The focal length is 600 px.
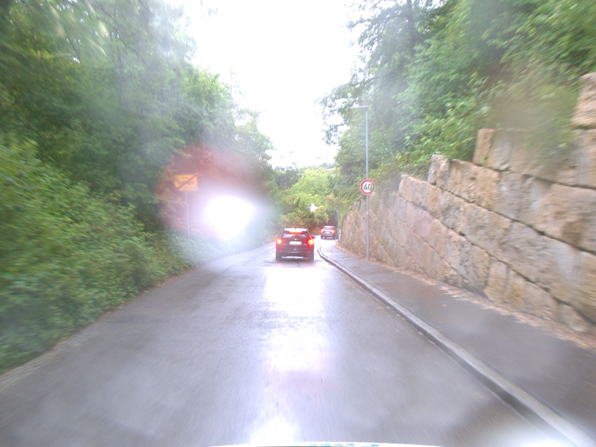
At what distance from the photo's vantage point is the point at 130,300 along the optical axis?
38.0 ft

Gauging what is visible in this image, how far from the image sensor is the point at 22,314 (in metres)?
7.21

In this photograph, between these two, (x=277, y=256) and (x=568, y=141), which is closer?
(x=568, y=141)

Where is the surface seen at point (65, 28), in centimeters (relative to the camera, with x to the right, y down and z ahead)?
(-221, -177, 573)

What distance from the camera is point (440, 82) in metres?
20.1

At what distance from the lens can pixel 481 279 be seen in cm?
1107

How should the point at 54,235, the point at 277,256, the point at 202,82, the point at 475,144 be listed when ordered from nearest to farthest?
the point at 54,235
the point at 475,144
the point at 202,82
the point at 277,256

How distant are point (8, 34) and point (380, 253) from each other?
60.7 ft

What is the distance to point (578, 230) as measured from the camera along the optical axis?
7579 millimetres

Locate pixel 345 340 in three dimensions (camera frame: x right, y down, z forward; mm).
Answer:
(613, 1451, 7815)

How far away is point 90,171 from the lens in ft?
51.7

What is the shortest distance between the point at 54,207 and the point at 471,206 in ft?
27.6

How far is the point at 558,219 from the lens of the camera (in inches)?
323

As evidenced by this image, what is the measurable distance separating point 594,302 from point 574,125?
229 cm

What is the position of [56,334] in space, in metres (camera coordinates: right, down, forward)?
(-3.01, 1.32, 7.52)

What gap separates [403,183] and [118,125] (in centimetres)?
912

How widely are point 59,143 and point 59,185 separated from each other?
3.35 metres

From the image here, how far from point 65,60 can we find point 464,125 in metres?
10.3

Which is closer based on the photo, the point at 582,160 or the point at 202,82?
the point at 582,160

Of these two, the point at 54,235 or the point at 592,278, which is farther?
the point at 54,235

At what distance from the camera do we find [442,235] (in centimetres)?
1420

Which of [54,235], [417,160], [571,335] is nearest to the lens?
[571,335]

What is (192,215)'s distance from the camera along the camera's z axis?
95.3 feet
